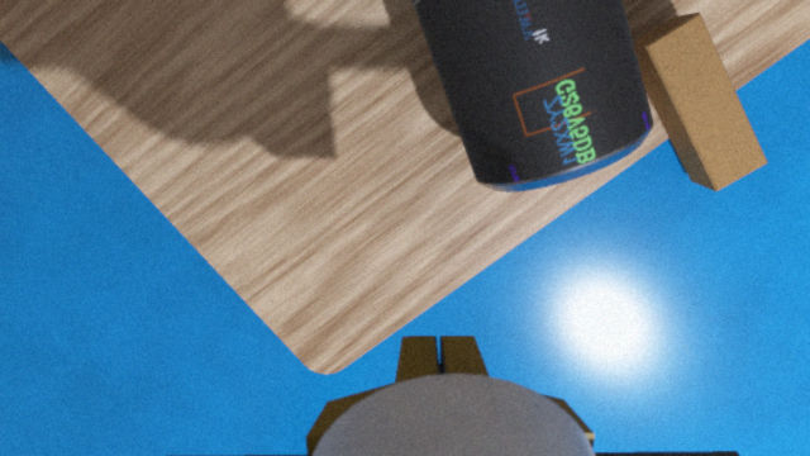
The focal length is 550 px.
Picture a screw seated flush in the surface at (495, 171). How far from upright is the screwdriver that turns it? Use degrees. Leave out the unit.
54

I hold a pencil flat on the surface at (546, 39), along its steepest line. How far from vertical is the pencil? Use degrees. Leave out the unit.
88

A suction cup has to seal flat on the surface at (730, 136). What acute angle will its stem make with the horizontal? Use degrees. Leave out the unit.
90

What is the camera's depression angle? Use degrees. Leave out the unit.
73

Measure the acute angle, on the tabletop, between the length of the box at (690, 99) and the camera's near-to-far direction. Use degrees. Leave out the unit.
35

